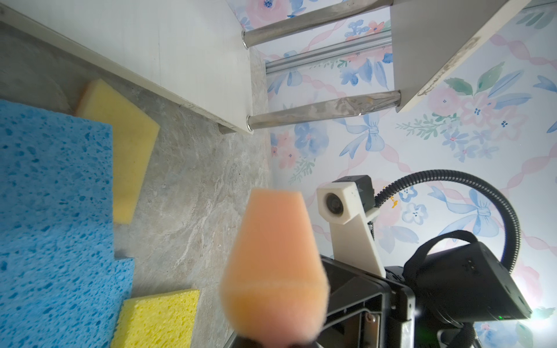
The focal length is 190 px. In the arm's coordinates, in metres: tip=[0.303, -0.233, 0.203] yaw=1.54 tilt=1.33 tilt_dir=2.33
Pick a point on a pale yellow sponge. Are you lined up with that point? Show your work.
Pale yellow sponge: pixel (157, 318)
Where the gripper would land if lowered vertically: (69, 275)
Error right in the image: about 0.101 m
Error up in the image: about -0.055 m
Image right, in the arm's axes = (cos(yaw), sin(yaw)) = (cos(1.54), sin(1.54)) = (0.031, 1.000)
Image up, in the arm's axes = (-sin(yaw), cos(yaw)) = (-1.000, 0.031)
Move = error right * image right + error up * image up = 0.101 * (0.031, 1.000) + (-0.055) * (-1.000, 0.031) = (0.058, 0.099) m
Target = tip + move = (0.303, -0.233) + (0.058, 0.099) = (0.361, -0.134) m
Distance to move = sqrt(0.058^2 + 0.099^2) = 0.115 m
Lined up (within 0.02 m)? 0.115 >= 0.02, so no
